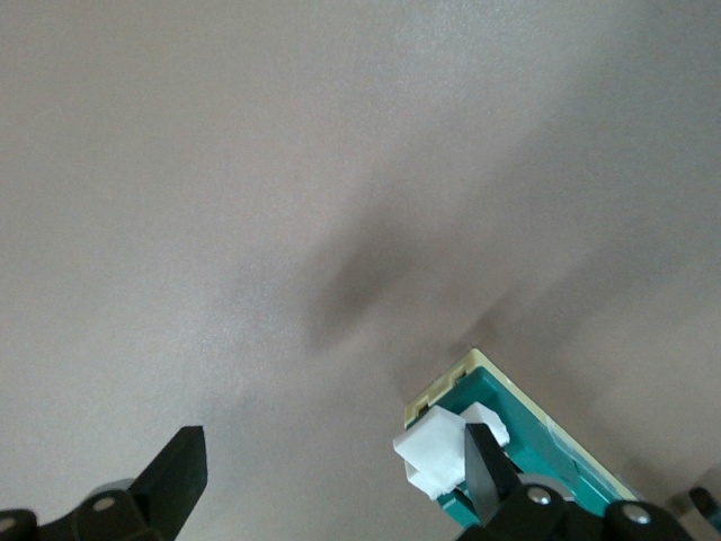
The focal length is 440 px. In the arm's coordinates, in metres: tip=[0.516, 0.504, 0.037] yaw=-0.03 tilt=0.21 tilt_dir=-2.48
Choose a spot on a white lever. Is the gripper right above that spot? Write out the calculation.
White lever: at (434, 452)
Going straight down, the gripper lands at: (352, 383)
Gap right in the picture ≈ 0.037 m
Gap up in the picture ≈ -0.002 m
Picture right, in the arm's axes = (cos(yaw), sin(yaw)) = (cos(-0.03), sin(-0.03)) = (1.000, -0.030)
Picture up, in the arm's axes = (-sin(yaw), cos(yaw)) = (0.030, 1.000)
Move = gap right * picture right + gap up * picture up = 0.037 * (1.000, -0.030) + (-0.002) * (0.030, 1.000) = (0.037, -0.003) m
Target = tip + move = (0.516, 0.504) + (0.037, -0.003) = (0.553, 0.501) m
Length of the move = sqrt(0.037^2 + (-0.003)^2) = 0.037 m
Lined up (within 0.02 m)? 0.037 >= 0.02, so no
